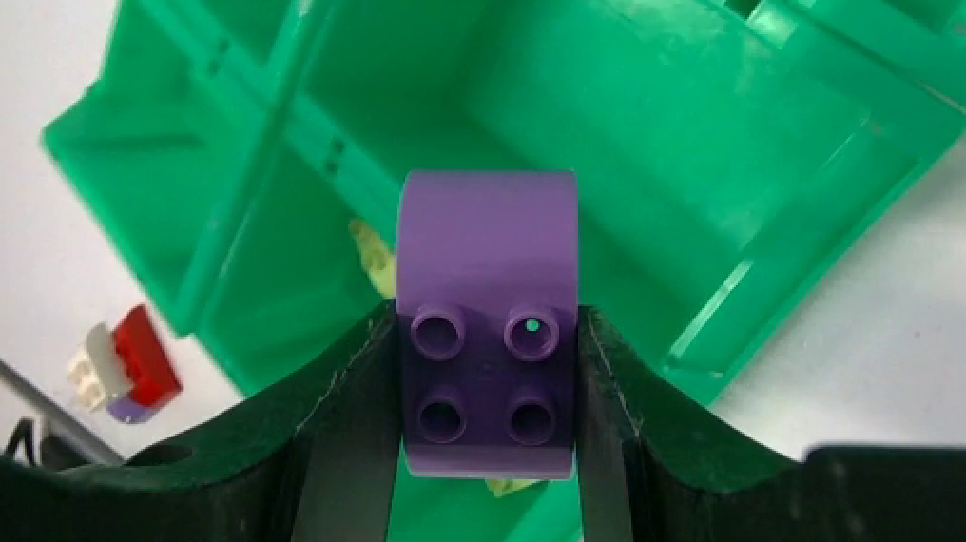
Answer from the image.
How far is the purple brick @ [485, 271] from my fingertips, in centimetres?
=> Approx. 2.0 cm
